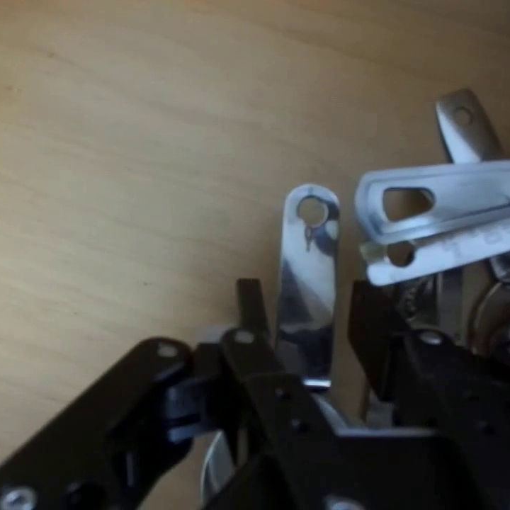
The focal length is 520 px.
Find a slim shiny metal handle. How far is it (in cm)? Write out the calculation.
Location: (306, 303)
Endpoints: (279, 284), (336, 288)
Apparent span = √((336 − 279)² + (288 − 284)²) = 57 px
Physical span ≈ 1.8 cm
Distance = focal length × physical span / apparent span = 520 × 1.8 / 57 = 16.4 cm
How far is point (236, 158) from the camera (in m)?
0.19
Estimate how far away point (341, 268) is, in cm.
18.9
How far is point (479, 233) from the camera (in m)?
0.15
